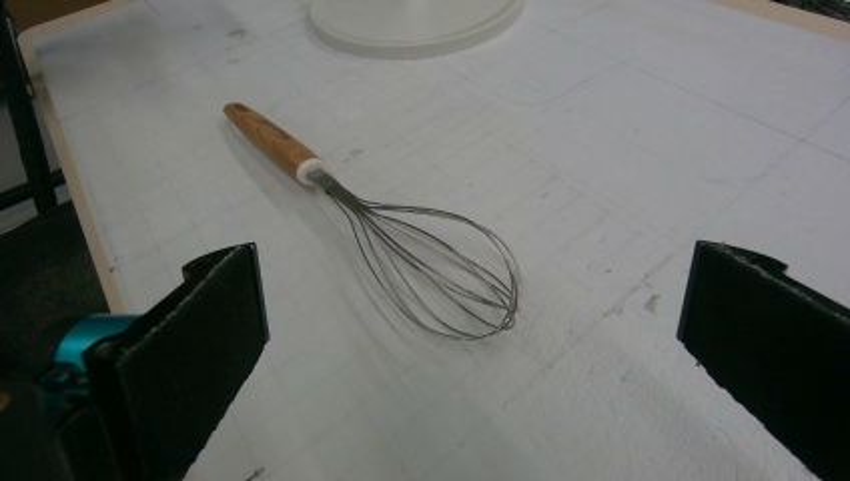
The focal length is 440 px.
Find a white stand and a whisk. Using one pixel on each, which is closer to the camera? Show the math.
White stand: pixel (379, 29), depth ~ 37.5 cm
Whisk: pixel (452, 289), depth ~ 21.5 cm
Comparison: 21.5 < 37.5
Closer: whisk
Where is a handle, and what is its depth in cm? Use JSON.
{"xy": [287, 153], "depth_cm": 26.3}
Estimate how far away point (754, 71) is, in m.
0.303
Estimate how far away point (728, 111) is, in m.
0.279
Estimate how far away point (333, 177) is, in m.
0.276
